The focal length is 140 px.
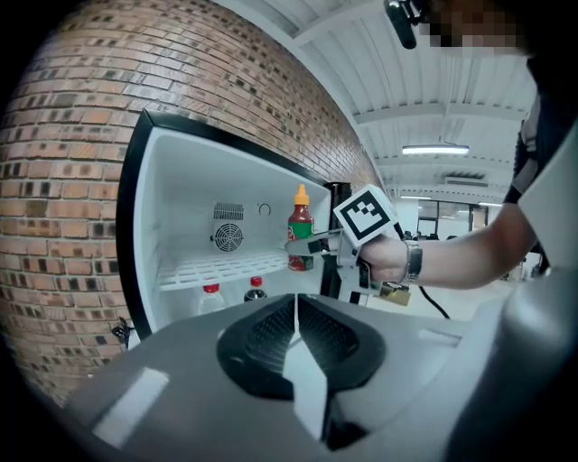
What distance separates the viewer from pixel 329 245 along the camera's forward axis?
0.219 m

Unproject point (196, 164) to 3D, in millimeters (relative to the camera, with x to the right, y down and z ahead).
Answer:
(-149, -101, 176)

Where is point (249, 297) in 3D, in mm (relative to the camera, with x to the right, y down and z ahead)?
(-104, 168, 307)

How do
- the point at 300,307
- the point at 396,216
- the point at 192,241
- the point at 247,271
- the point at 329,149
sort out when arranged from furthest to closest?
the point at 329,149 → the point at 192,241 → the point at 247,271 → the point at 396,216 → the point at 300,307

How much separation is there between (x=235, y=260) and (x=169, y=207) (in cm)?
20.6

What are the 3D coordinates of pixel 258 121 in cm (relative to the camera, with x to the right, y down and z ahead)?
(-16.7, -54.1, 56.9)

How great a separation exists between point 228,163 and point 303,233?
174 millimetres

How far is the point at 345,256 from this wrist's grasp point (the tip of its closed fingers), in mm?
108

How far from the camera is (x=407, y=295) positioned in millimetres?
1528

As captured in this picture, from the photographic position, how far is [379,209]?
16.2 centimetres

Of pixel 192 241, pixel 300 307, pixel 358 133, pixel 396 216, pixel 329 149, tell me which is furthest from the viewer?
pixel 358 133

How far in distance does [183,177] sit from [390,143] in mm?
3374

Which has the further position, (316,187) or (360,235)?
(316,187)

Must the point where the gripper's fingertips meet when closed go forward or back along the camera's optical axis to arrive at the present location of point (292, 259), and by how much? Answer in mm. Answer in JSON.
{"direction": "forward", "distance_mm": 145}

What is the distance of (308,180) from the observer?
0.283 m

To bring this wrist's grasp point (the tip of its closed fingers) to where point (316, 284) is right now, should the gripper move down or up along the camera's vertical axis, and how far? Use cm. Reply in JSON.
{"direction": "down", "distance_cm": 10.5}

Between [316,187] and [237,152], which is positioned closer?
[237,152]

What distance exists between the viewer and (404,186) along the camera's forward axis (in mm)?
3558

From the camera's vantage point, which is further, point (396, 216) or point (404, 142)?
point (404, 142)

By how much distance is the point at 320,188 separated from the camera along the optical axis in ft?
1.055

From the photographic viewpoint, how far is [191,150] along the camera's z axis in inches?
5.43

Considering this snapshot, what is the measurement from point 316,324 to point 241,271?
210 mm

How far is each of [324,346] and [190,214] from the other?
37.1cm

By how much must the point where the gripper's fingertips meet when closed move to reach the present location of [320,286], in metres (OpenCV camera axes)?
(0.072, 0.110, 0.257)

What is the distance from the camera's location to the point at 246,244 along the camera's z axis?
0.412m

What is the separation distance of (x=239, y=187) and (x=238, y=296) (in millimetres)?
341

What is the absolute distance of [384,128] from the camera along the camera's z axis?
1789 millimetres
